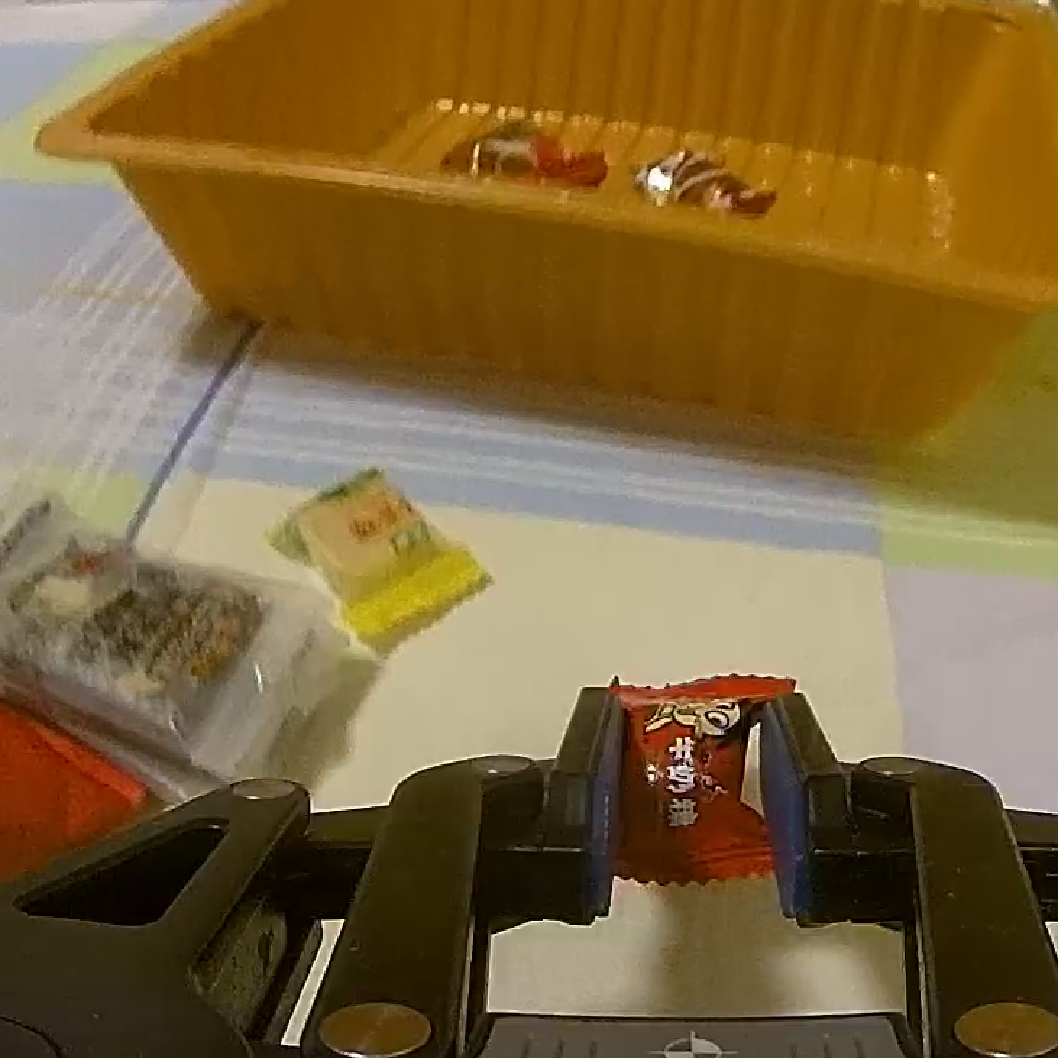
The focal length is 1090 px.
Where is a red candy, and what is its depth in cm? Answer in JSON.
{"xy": [689, 825], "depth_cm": 12.7}
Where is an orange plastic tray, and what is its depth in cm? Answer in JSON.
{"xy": [913, 126], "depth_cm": 37.5}
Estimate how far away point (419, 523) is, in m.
0.218
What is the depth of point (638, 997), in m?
0.157
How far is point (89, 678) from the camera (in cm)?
16.6
